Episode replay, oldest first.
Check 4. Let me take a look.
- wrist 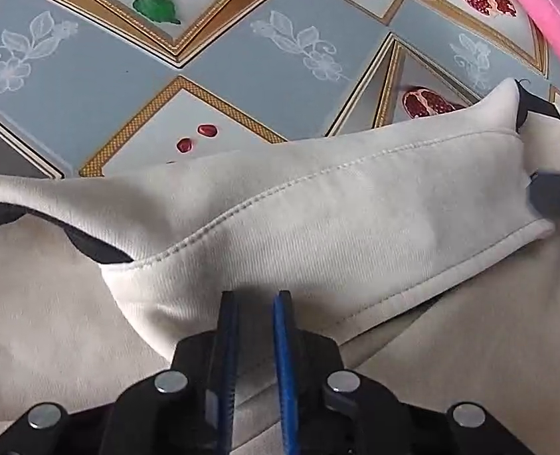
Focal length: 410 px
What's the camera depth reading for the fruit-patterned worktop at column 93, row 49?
16.7 cm
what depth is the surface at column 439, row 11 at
28.5 cm
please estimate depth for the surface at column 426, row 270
14.1 cm
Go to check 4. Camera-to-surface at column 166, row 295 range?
11.3 cm
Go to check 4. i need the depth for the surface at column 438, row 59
25.3 cm
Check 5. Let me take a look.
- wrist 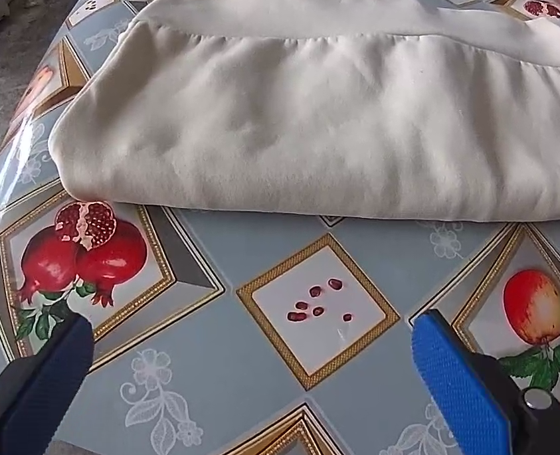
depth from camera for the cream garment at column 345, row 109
26.7 cm
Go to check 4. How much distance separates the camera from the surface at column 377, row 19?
25.1 cm
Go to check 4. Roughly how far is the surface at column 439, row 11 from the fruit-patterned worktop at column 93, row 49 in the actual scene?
26.8 cm
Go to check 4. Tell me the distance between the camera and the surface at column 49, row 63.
15.7 cm
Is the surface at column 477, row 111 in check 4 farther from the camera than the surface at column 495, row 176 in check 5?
No
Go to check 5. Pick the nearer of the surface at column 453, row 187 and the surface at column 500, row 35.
The surface at column 453, row 187
